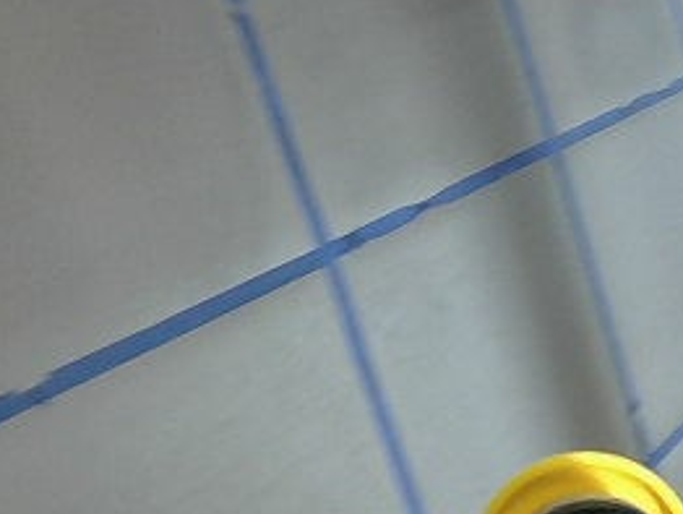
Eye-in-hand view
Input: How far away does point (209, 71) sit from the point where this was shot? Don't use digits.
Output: sixty-five centimetres
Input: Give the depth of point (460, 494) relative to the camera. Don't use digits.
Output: seventy-two centimetres
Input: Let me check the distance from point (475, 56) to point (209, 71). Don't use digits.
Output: twenty-two centimetres
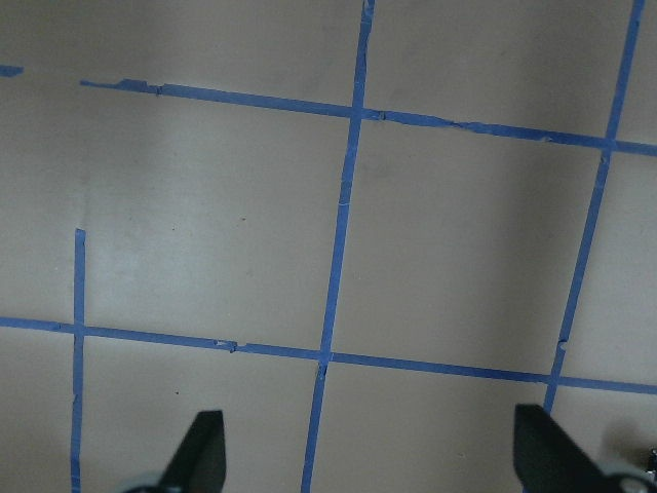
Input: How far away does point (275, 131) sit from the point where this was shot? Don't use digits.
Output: forty-four centimetres
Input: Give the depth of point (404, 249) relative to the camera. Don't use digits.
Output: forty-six centimetres
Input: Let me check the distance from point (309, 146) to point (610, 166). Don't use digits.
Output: twenty-eight centimetres
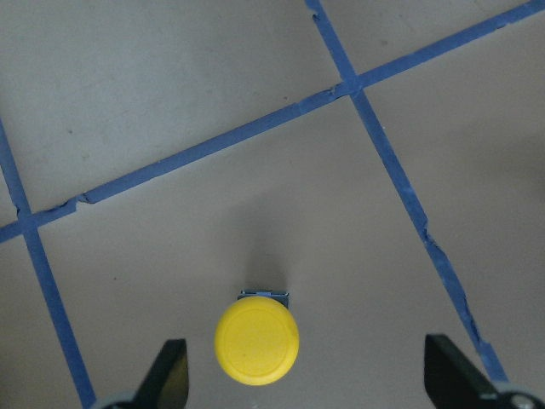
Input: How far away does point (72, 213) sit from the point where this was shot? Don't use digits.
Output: twenty-seven centimetres
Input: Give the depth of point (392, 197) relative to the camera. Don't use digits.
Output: twenty-six centimetres
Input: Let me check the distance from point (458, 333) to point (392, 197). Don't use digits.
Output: nine centimetres
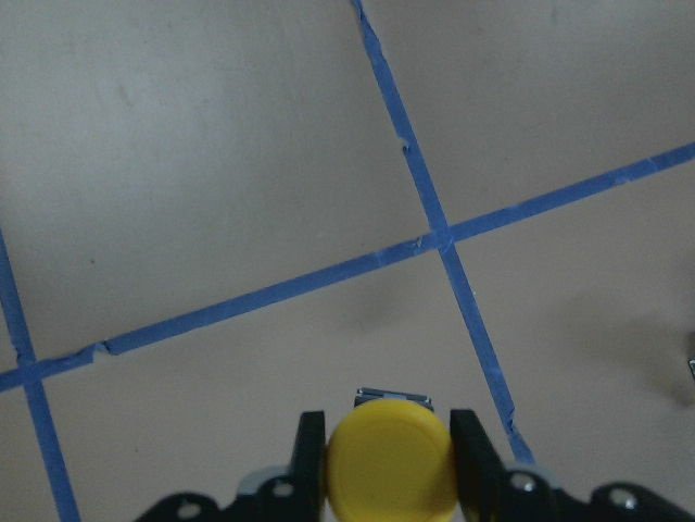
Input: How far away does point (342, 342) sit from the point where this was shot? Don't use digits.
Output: twenty-eight centimetres
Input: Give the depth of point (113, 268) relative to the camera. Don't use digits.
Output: twenty-eight centimetres
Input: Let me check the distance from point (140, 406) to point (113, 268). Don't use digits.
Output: eight centimetres
